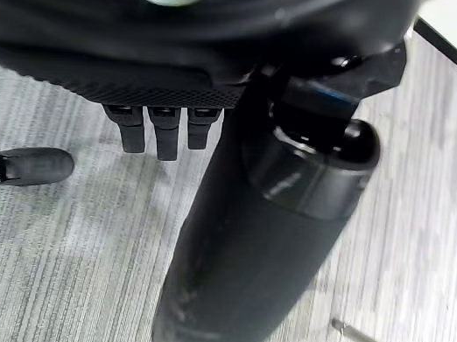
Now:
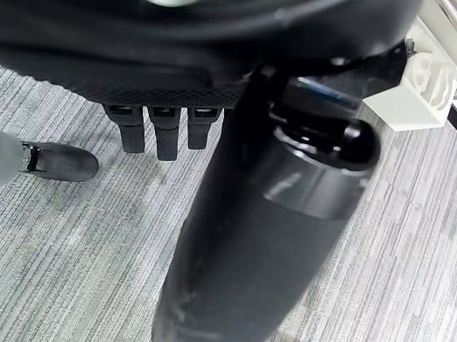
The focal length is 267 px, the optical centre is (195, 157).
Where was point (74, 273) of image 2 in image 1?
[81, 271]
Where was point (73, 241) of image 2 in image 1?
[70, 241]
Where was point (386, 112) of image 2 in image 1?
hidden
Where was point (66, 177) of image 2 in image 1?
[43, 179]
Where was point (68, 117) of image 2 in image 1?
[28, 119]
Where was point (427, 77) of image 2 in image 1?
out of view
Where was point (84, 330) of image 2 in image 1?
[107, 321]
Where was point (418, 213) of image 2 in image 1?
[407, 130]
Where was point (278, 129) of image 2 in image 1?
on the gripper
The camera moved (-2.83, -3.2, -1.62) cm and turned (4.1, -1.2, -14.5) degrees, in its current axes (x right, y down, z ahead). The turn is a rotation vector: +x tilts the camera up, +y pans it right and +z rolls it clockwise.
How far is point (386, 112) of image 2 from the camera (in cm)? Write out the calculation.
Same point in image 1: hidden, so can't triangulate
Depth by eye ≈ 85.2 cm
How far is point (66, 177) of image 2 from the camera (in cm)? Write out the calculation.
Same point in image 1: (43, 179)
Lens distortion: small
Corrected for the turn = (43, 179) rotated by (-4.1, 1.2, 14.5) degrees = (47, 160)
Disparity in x = 47 - 66 = -19 px
Pixels from centre = 47 - 195 = -148 px
Depth = (focal length · move right - pixels from centre · move ahead) / disparity = (267 · (-2.83) - (-148) · (-1.62)) / (-19) = (-755.61 - 239.76) / (-19) = -995.37 / (-19) = 52.4 cm
